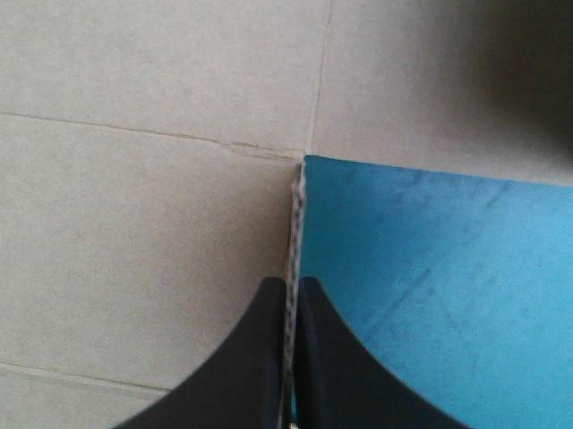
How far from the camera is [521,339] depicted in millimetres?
158

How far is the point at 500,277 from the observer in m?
0.156

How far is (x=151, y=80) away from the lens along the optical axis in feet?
0.520

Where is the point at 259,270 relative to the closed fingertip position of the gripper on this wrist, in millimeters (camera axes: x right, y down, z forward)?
(-11, -4, 42)

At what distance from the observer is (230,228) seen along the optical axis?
6.41 inches

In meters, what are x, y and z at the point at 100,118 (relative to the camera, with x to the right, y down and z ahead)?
(-0.067, -0.028, 0.163)

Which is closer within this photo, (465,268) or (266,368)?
(266,368)

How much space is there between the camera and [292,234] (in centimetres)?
16.0

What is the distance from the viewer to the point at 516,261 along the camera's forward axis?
154 millimetres

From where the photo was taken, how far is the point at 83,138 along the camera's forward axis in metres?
0.164

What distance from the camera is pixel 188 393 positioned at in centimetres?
6.7

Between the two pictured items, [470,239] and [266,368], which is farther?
[470,239]

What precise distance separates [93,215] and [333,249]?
0.091 metres

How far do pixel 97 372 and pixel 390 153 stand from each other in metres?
0.140

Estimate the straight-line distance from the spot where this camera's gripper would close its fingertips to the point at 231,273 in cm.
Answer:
4.8

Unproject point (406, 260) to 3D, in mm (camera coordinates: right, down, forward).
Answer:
(43, 24, 158)

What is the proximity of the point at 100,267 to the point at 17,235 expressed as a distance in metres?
0.035

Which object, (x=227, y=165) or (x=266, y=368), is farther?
(x=227, y=165)

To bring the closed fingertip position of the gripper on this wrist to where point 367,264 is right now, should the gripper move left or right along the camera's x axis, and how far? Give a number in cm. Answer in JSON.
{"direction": "right", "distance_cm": 2.8}

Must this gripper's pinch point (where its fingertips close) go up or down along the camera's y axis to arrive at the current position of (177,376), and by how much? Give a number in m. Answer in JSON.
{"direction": "down", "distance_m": 0.039}

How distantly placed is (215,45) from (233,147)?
0.036 meters

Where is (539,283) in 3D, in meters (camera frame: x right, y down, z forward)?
(0.088, 0.031, 0.154)

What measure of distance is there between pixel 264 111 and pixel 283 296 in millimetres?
73

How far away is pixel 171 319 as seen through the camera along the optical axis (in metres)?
0.170

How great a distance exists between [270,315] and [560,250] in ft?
0.368
